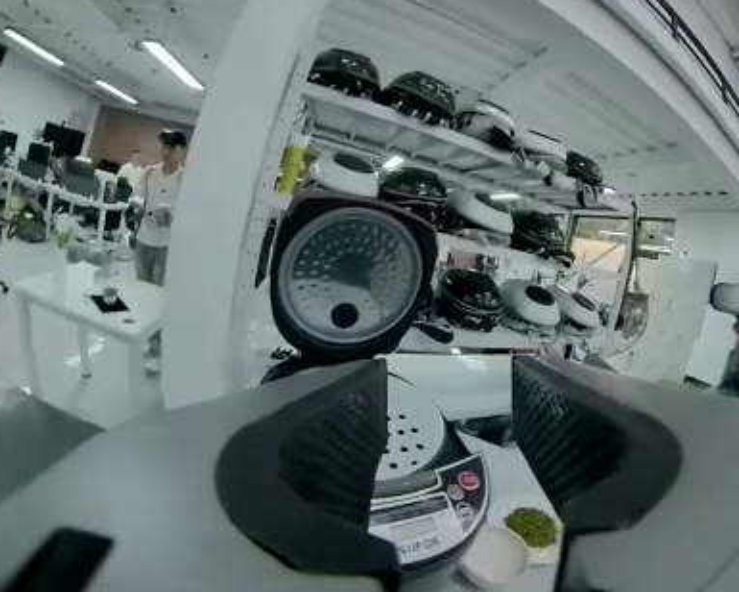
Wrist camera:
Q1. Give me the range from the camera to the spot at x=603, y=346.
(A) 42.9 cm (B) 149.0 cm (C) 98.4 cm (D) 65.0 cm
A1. B

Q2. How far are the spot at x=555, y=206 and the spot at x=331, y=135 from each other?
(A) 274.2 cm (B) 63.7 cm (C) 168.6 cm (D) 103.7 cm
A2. C

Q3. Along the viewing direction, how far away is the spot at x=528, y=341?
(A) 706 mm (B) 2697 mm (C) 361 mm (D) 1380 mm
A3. D

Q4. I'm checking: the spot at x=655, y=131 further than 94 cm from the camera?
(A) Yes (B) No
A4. A

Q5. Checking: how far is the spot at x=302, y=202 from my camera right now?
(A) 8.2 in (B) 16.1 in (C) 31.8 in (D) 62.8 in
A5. B

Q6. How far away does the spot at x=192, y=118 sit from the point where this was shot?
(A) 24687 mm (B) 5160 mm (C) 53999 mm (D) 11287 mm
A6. B

